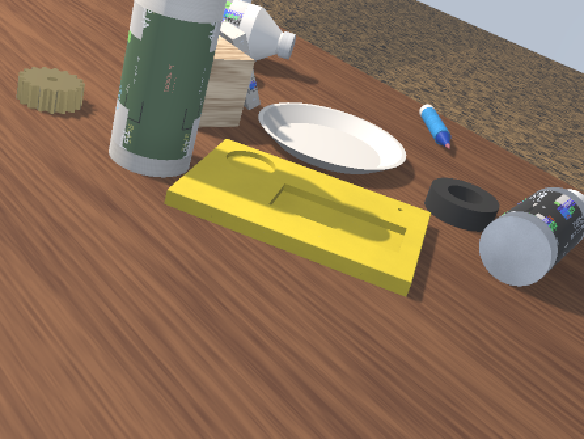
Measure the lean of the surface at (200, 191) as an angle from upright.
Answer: ~90°.
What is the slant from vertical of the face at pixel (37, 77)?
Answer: ~89°.
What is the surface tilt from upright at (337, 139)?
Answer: ~90°.
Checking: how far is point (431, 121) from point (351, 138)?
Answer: ~12.5 cm.
